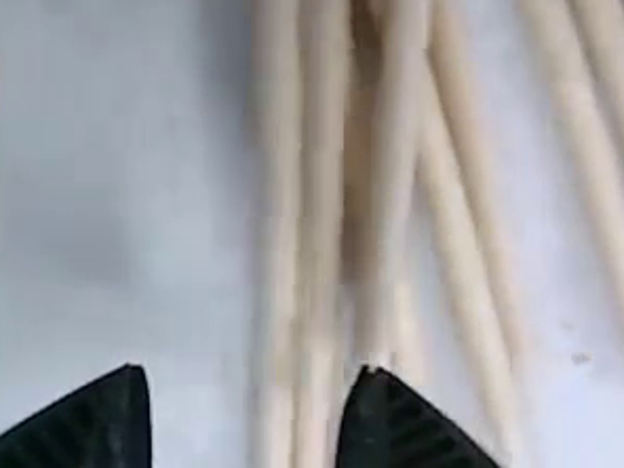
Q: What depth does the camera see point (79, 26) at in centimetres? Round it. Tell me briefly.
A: It's 13 centimetres away.
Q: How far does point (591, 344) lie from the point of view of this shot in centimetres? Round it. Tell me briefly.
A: I'd say 15 centimetres.
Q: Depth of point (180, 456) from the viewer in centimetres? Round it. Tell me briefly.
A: Roughly 14 centimetres from the viewpoint.
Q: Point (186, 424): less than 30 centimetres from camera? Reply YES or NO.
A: YES
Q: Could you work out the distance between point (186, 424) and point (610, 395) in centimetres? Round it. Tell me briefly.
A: ~6 centimetres
